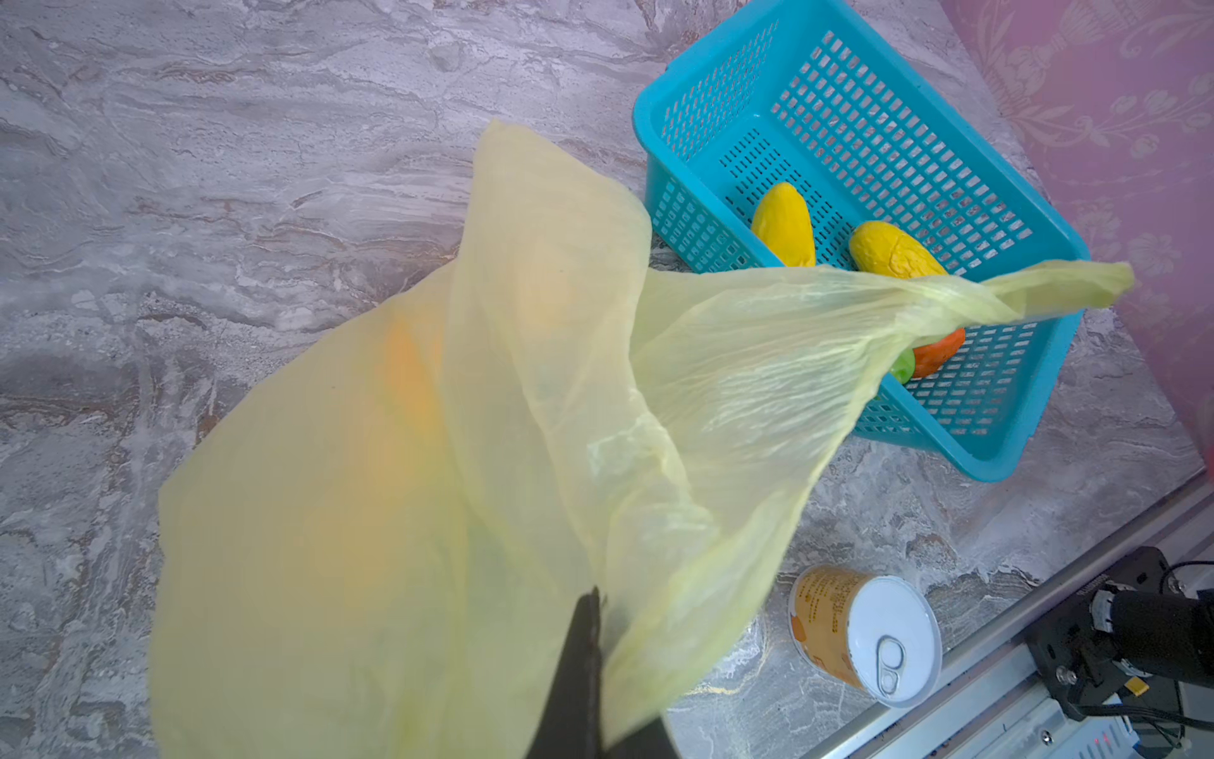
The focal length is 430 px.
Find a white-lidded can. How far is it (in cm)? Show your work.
Location: (862, 620)
Opposite edges: (839, 679), (896, 577)
Size in pixels = sqrt((896 - 839)**2 + (679 - 577)**2) = 117 px
Real size ~ 7.6 cm
Distance from the camera = focal length * real size / size in pixels = 430 * 7.6 / 117 = 27.9 cm
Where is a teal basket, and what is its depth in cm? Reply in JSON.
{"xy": [790, 98], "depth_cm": 43.6}
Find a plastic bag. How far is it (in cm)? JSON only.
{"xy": [360, 573], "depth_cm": 26.5}
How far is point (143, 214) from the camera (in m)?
0.302
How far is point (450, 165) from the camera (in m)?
0.367
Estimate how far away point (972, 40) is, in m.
0.636
